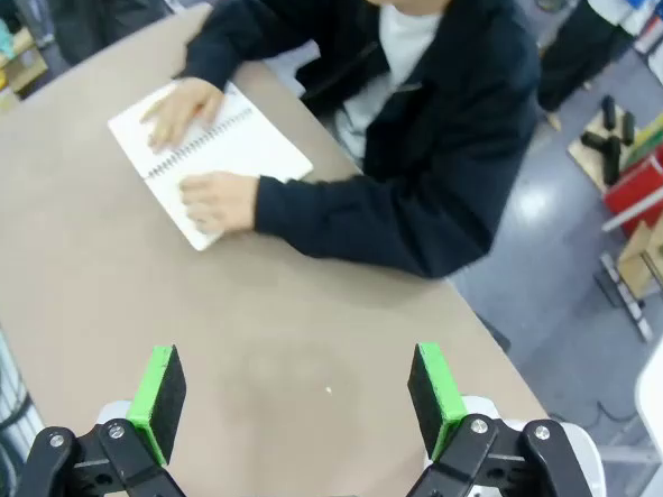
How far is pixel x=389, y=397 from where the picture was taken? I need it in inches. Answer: 20.0
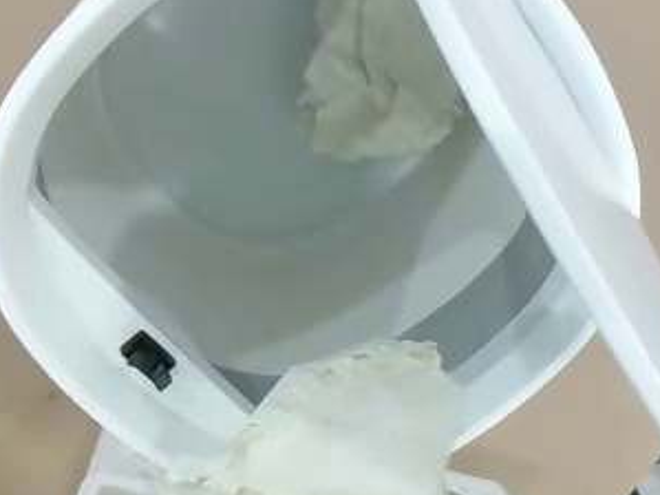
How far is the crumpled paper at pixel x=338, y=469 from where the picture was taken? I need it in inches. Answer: 4.2
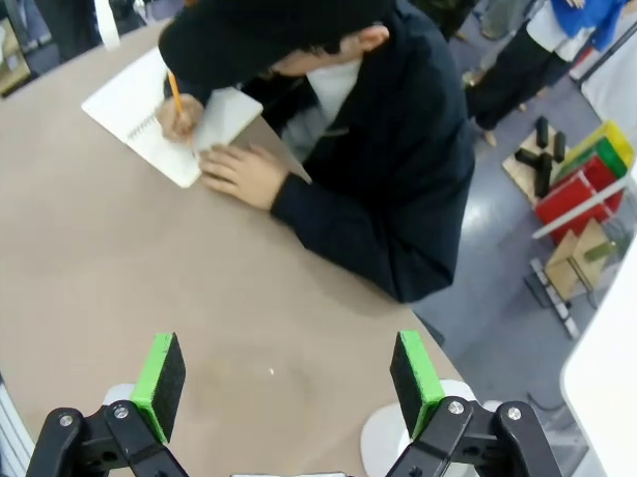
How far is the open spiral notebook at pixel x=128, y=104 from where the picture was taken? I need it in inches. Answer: 23.5
